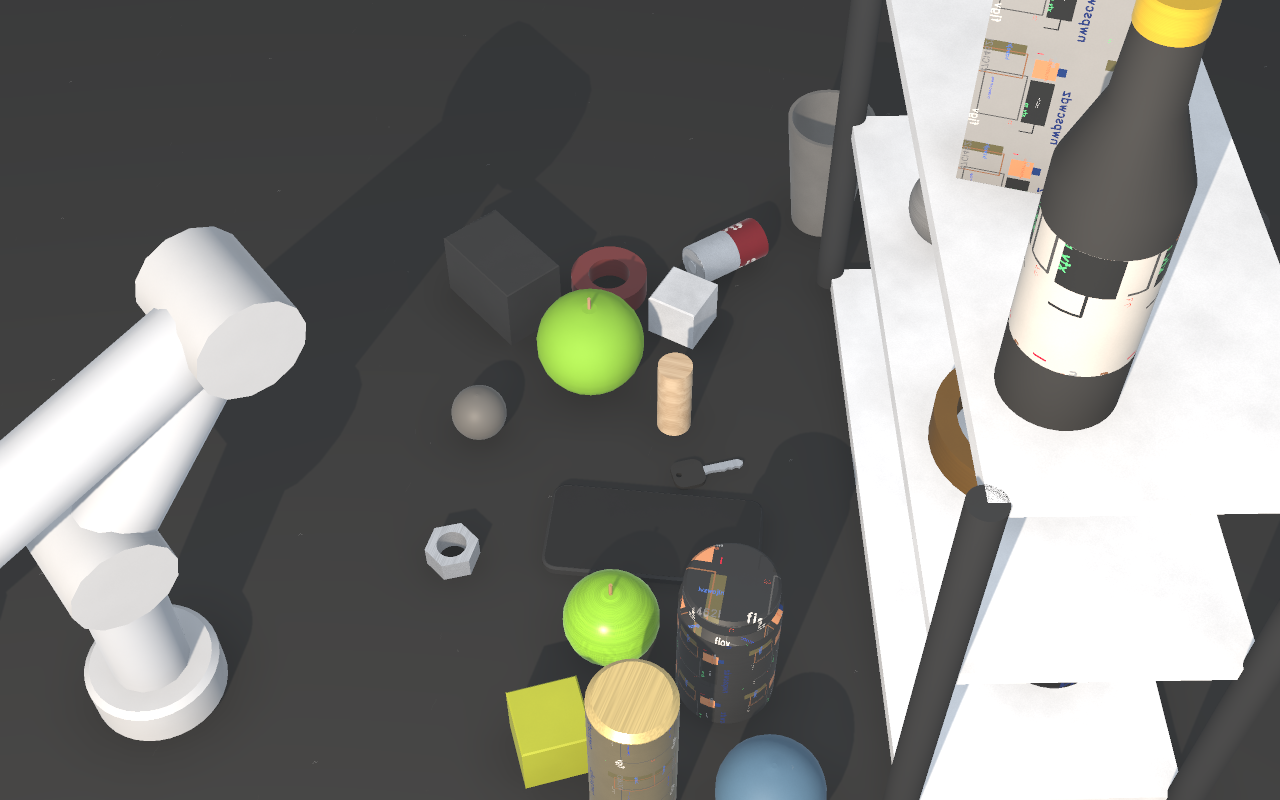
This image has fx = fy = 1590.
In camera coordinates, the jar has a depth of 36 in.
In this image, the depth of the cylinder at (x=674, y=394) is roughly 44 in.
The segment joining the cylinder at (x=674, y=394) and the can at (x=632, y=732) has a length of 13 in.
